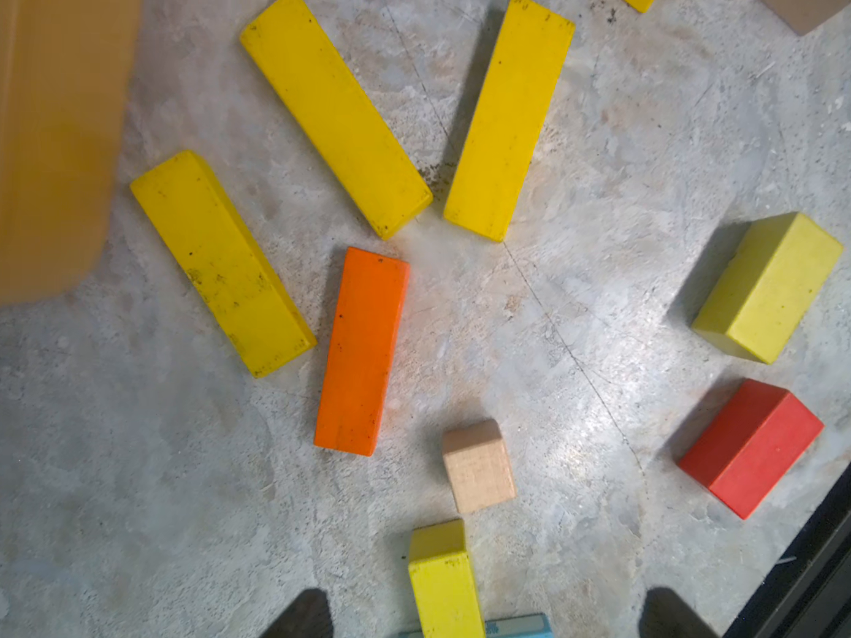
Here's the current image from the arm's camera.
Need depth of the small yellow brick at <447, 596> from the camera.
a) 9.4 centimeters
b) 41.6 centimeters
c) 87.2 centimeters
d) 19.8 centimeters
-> d
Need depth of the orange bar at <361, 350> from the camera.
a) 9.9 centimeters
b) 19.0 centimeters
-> b
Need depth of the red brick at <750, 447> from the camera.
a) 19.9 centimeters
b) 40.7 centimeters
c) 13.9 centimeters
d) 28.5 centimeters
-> a
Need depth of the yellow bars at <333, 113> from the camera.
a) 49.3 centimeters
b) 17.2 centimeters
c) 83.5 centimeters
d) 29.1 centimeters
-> b
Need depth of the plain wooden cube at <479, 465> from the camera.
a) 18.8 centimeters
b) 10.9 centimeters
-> a
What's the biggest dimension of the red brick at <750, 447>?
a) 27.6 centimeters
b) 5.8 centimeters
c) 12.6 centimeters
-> b
